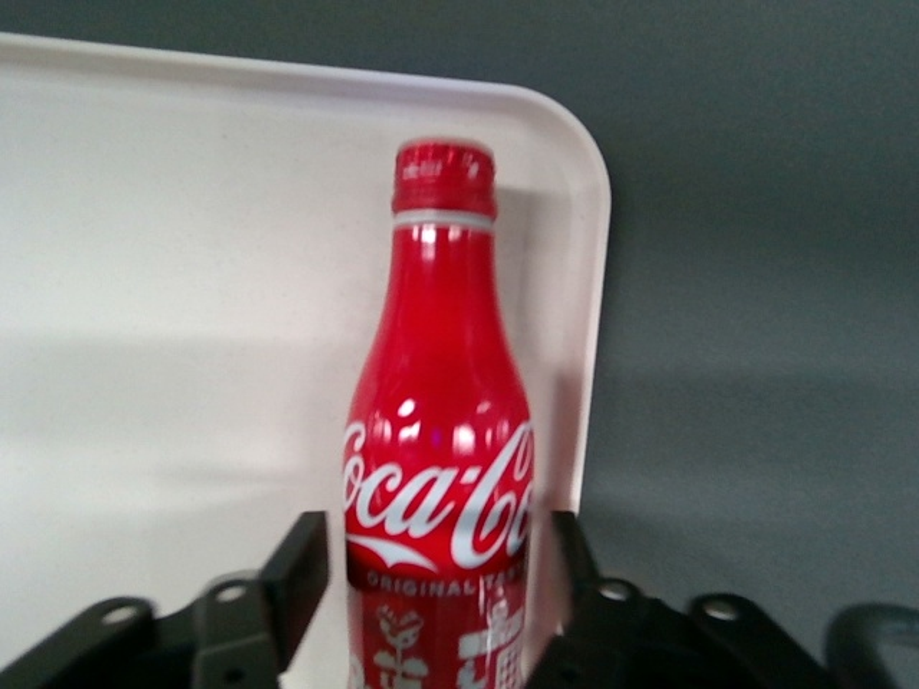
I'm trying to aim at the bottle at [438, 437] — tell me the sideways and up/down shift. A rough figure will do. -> Right by 0 cm / up by 3 cm
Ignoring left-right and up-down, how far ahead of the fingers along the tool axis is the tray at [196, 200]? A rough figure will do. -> 4 cm
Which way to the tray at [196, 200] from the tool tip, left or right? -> Left
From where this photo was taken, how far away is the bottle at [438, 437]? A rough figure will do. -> 13 cm
